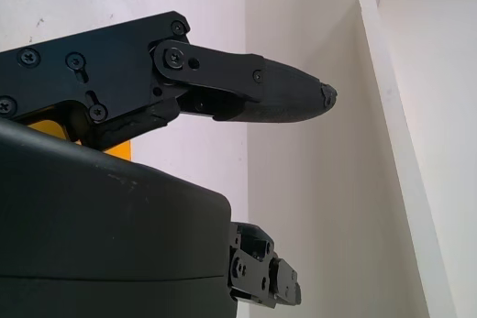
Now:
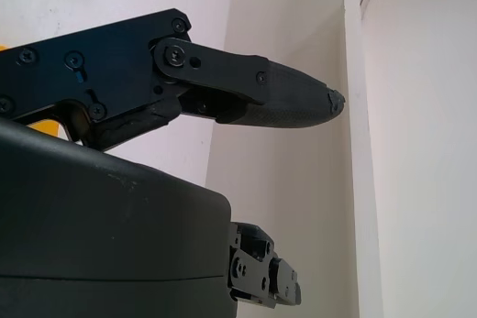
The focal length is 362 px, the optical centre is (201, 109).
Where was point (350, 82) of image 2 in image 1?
[379, 78]
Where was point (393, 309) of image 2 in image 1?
[463, 312]
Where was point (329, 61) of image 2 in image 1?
[351, 61]
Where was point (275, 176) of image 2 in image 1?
[313, 184]
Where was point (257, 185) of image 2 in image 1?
[296, 195]
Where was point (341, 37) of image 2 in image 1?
[360, 34]
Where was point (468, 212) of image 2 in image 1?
out of view
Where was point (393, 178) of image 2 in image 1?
[437, 172]
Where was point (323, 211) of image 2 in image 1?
[369, 214]
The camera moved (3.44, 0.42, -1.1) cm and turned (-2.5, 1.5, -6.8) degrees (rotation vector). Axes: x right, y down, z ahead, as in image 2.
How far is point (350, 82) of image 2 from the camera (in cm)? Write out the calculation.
In image 1: (379, 78)
Lens distortion: small
With the camera's turn undone = (379, 78) rotated by (2.5, -1.5, 6.8) degrees = (371, 83)
Shift in x = 371 - 350 = 21 px
Pixels from centre = 371 - 201 = 170 px
Depth = (focal length * move right - pixels from centre * move ahead) / shift = (362 * 3.44 - 170 * (-1.1)) / 21 = (1245.28 - (-187)) / 21 = 1432.28 / 21 = 68.2 cm
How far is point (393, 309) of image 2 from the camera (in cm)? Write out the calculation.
In image 1: (463, 312)
Lens distortion: small
With the camera's turn undone = (463, 312) rotated by (2.5, -1.5, 6.8) degrees = (419, 316)
Shift in x = 419 - 393 = 26 px
Pixels from centre = 419 - 201 = 218 px
Depth = (focal length * move right - pixels from centre * move ahead) / shift = (362 * 3.44 - 218 * (-1.1)) / 26 = (1245.28 - (-239.8)) / 26 = 1485.08 / 26 = 57.1 cm
